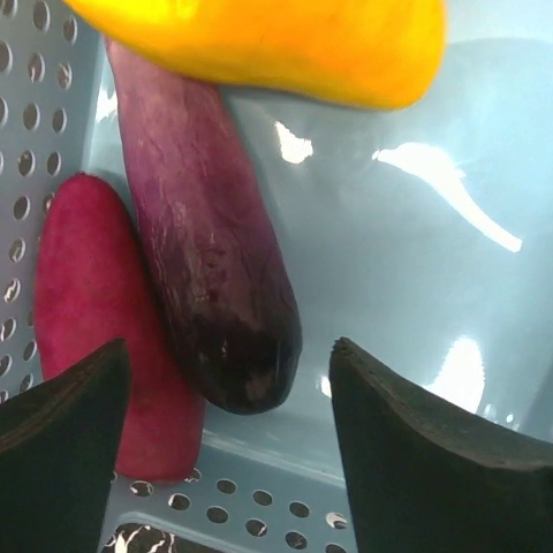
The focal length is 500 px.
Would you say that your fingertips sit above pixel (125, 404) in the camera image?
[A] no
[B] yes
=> B
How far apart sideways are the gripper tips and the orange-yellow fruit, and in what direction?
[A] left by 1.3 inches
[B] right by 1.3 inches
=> B
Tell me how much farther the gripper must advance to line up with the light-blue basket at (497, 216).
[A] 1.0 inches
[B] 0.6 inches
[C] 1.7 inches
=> C
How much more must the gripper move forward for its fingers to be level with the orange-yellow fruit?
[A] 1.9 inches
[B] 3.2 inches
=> A
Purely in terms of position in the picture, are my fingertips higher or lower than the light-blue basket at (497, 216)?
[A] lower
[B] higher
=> A
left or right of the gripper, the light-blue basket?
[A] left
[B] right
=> B
